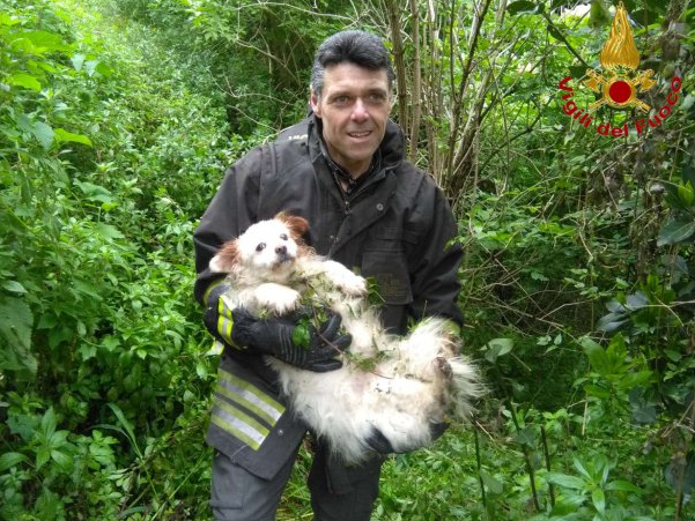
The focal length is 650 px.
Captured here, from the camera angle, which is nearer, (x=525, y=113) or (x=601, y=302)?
(x=601, y=302)

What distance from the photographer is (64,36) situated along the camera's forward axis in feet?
21.2

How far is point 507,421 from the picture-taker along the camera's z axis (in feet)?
10.9

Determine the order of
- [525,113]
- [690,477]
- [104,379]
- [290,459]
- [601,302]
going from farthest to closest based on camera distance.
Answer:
[525,113], [601,302], [104,379], [290,459], [690,477]

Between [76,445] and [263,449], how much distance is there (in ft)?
4.28

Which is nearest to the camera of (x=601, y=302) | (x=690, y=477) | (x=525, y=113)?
(x=690, y=477)

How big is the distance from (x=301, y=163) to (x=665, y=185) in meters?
1.47

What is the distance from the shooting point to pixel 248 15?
320 inches

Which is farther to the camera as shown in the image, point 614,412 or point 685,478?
point 614,412

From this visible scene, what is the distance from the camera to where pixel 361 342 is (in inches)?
108

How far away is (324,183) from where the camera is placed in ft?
9.46

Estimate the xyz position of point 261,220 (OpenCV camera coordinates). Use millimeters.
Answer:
(-387, -183, 2907)

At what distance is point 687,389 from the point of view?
2.30m

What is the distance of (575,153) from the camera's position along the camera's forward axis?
411 cm

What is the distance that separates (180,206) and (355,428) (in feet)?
12.1

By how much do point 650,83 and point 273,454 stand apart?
2036 millimetres

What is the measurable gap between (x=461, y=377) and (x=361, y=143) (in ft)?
3.61

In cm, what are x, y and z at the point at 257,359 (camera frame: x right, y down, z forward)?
(-39, 43, 279)

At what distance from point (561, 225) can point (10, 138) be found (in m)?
3.35

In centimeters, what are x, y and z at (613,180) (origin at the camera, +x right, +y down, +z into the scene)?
(106, -32, 259)

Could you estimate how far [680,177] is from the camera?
236cm

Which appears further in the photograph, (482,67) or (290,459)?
(482,67)

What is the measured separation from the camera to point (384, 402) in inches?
105
